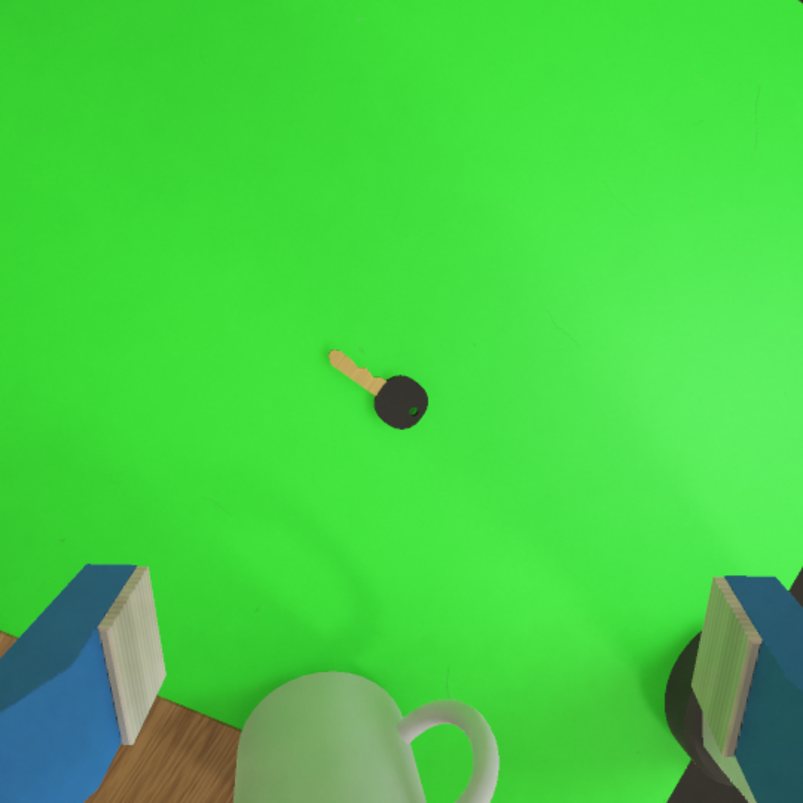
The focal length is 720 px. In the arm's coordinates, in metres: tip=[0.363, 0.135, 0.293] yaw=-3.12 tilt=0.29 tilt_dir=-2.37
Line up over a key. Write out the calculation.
Key: at (387, 393)
Going straight down, the gripper lands at: (335, 397)
Error right in the picture ≈ 0.022 m
Error up in the picture ≈ 0.003 m
Picture right, in the arm's axes = (cos(yaw), sin(yaw)) = (cos(-3.12), sin(-3.12)) = (-1.000, -0.022)
Picture up, in the arm's axes = (-sin(yaw), cos(yaw)) = (0.022, -1.000)
Move = error right · picture right + error up · picture up = 0.022 · (-1.000, -0.022) + 0.003 · (0.022, -1.000) = (-0.022, -0.003) m
Target = tip + move = (0.363, 0.135) + (-0.022, -0.003) = (0.341, 0.132) m
Length of the move = √((-0.022)² + (-0.003)²) = 0.022 m
Lined up before moving (within 0.02 m)? 0.022 ≥ 0.02, so no
